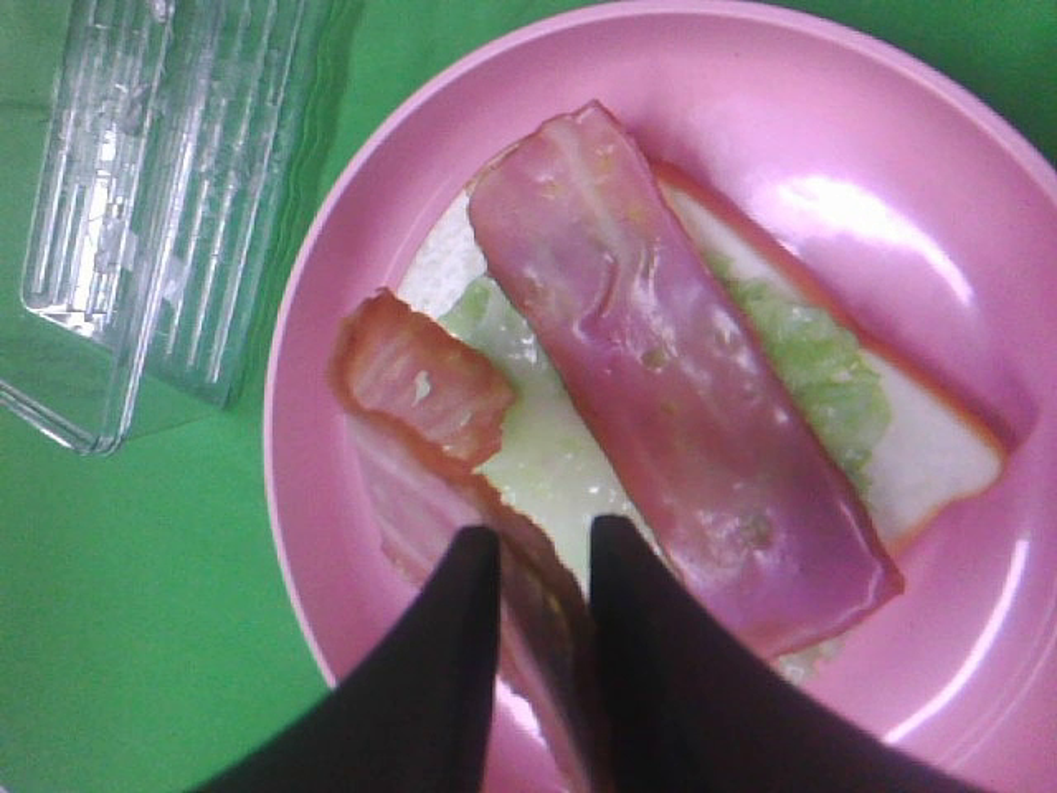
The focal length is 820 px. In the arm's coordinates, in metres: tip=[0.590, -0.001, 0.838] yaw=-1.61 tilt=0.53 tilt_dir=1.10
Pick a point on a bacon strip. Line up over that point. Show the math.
Bacon strip: at (757, 521)
Spot straight below the gripper: (671, 468)
Gap right in the image ≈ 0.019 m
Gap up in the image ≈ -0.009 m
Image right, in the arm's axes = (cos(yaw), sin(yaw)) = (cos(-1.61), sin(-1.61)) = (-0.039, -0.999)
Image up, in the arm's axes = (-sin(yaw), cos(yaw)) = (0.999, -0.039)
Move = gap right · image right + gap up · image up = 0.019 · (-0.039, -0.999) + (-0.009) · (0.999, -0.039) = (-0.010, -0.019) m
New position = tip + move = (0.590, -0.001) + (-0.010, -0.019) = (0.580, -0.020) m
Distance to move = √((-0.010)² + (-0.019)²) = 0.021 m
Lined up already (within 0.02 m)? 0.021 ≥ 0.02, so no
